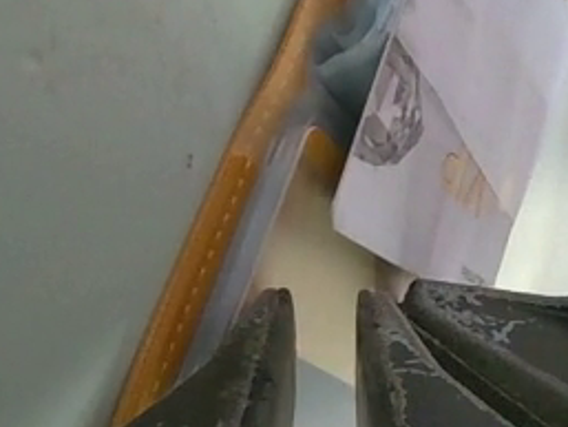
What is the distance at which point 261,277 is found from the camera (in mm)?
155

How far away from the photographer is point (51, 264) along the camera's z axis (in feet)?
0.399

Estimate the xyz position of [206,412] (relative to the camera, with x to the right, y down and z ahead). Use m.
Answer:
(-0.008, 0.020, 0.096)

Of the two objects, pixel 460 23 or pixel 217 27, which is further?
pixel 460 23

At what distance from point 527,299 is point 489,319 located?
12 mm

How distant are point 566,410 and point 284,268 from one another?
0.051 meters

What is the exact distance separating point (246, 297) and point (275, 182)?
0.019 metres

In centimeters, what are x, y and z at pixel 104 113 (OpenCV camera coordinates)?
(-2.3, -1.3, 12.4)

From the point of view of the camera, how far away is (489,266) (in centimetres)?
21.5

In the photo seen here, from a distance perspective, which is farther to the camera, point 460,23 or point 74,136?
point 460,23

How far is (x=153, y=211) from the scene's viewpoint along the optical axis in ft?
0.447

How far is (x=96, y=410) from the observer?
5.29 inches

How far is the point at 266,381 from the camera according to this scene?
4.24 inches

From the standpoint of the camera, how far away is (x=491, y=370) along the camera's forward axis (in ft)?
0.525

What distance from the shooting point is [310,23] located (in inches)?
6.14

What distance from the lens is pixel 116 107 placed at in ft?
0.410

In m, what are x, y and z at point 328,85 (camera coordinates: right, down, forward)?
(0.008, -0.022, 0.161)

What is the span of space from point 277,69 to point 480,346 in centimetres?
5.9

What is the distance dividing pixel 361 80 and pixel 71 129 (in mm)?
58

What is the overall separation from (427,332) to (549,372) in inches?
0.90
